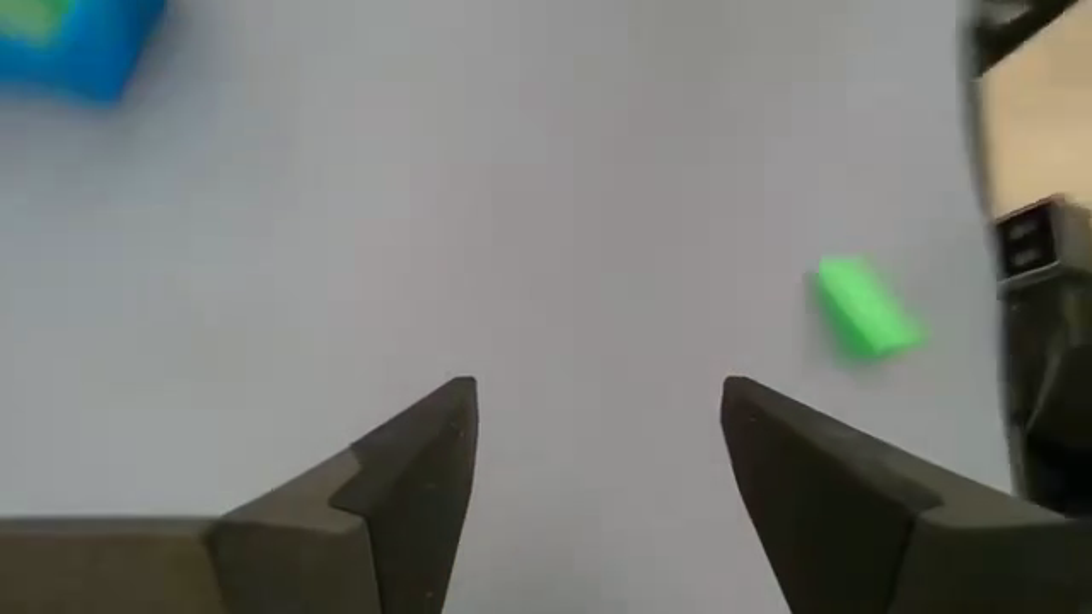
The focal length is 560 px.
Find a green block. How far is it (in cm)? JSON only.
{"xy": [877, 331], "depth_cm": 29.3}
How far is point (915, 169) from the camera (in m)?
0.360
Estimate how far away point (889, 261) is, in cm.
33.3
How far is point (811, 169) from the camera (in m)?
0.344
